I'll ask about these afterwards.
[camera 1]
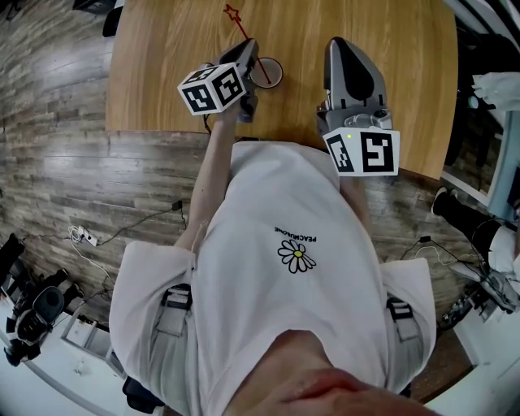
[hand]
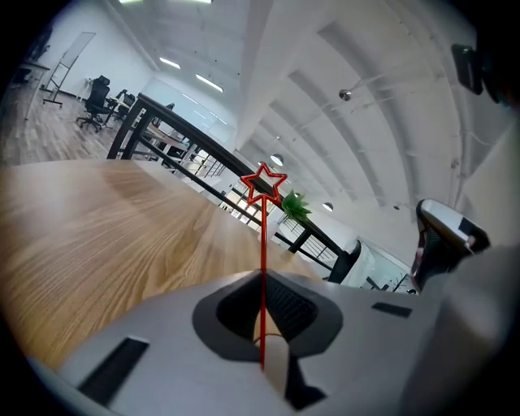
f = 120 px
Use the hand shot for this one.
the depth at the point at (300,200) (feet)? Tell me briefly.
Estimated at 1.6 ft.
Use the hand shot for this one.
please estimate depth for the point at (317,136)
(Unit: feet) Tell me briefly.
That's 10.9 ft.
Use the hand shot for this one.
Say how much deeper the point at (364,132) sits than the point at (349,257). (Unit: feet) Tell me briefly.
It's 4.2 ft deeper.
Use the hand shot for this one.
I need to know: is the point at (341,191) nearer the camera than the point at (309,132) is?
nope
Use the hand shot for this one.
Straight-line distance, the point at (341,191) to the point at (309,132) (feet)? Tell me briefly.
Somewhere around 9.9 ft.
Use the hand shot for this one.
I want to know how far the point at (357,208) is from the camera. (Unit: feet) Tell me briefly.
Its depth is about 14.8 ft.
